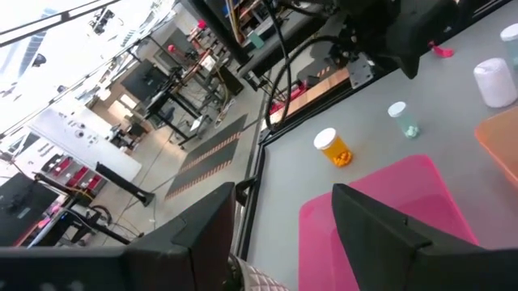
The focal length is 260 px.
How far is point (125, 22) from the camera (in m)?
4.21
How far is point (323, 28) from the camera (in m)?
0.32
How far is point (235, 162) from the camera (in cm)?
289.7
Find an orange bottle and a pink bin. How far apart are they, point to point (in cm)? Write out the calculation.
Orange bottle: pixel (333, 149), depth ≈ 46.3 cm
Pink bin: pixel (413, 192), depth ≈ 34.1 cm
Offset across the image ≈ 9.1 cm
Depth offset = 46.3 - 34.1 = 12.2 cm
Distance = √(offset across the image² + depth offset²) = √(9.1² + 12.2²) = 15.2 cm
